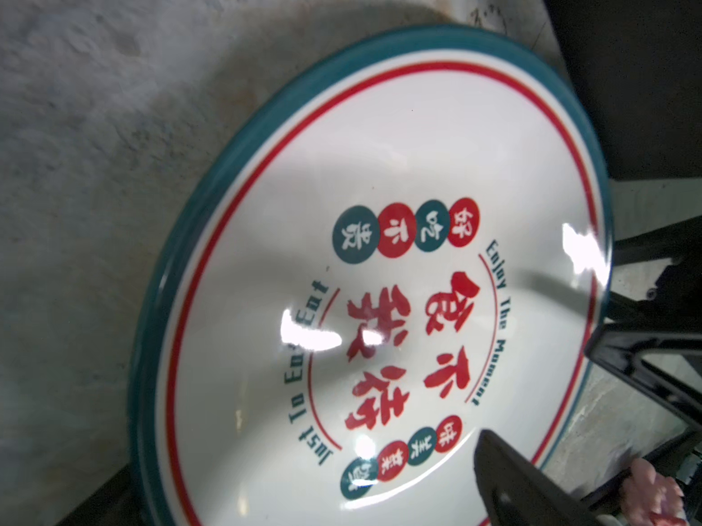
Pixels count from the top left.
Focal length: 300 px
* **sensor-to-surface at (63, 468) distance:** 76 millimetres
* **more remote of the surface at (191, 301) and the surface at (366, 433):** The surface at (366, 433)
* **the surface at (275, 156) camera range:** 76 millimetres
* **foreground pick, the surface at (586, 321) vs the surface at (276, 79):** The surface at (276, 79)
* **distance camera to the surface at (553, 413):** 173 millimetres
